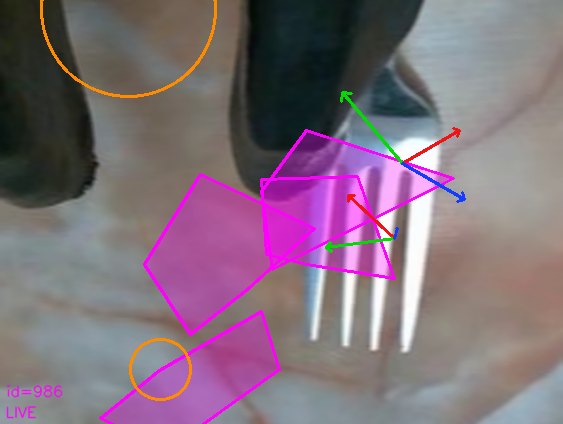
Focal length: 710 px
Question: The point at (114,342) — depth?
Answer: ~18.4 cm

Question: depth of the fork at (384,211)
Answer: ~14.0 cm

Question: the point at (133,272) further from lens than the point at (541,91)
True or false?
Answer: True

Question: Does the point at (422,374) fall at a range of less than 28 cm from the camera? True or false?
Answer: True

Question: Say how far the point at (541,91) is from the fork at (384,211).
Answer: ~3.7 cm

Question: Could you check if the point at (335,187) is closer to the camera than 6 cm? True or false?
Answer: False

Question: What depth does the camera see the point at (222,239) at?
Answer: ~15.4 cm

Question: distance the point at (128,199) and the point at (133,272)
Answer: ~2.2 cm

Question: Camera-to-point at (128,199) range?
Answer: ~15.2 cm

